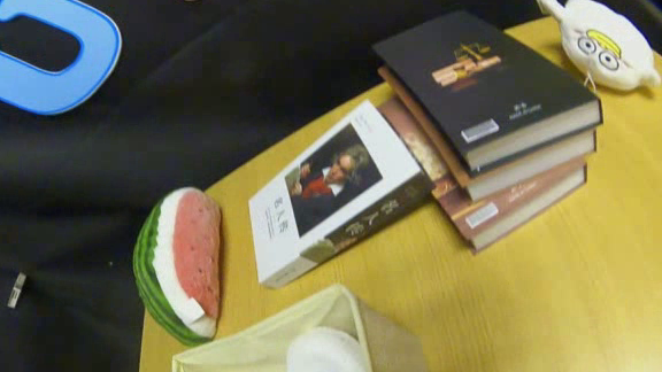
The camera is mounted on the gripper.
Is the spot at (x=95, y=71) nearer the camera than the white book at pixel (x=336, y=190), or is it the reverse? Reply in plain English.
The spot at (x=95, y=71) and the white book at pixel (x=336, y=190) differ in depth, and the closer of them is the white book at pixel (x=336, y=190).

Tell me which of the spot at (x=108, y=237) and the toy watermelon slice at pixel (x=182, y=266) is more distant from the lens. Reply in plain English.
Looking at the spot at (x=108, y=237) and the toy watermelon slice at pixel (x=182, y=266), the one further back is the spot at (x=108, y=237).

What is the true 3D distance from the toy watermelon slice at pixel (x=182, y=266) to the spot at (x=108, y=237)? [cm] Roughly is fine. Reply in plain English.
The estimated distance from the spot at (x=108, y=237) to the toy watermelon slice at pixel (x=182, y=266) is 55 cm.

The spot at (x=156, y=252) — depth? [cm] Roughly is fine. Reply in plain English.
The camera is separated from the spot at (x=156, y=252) by 54 cm.

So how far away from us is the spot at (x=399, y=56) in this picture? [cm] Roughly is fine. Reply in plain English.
Along the camera's viewing axis, the spot at (x=399, y=56) is 49 cm out.

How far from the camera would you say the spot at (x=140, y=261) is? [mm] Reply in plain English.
From where the picture was taken, the spot at (x=140, y=261) is about 556 mm away.

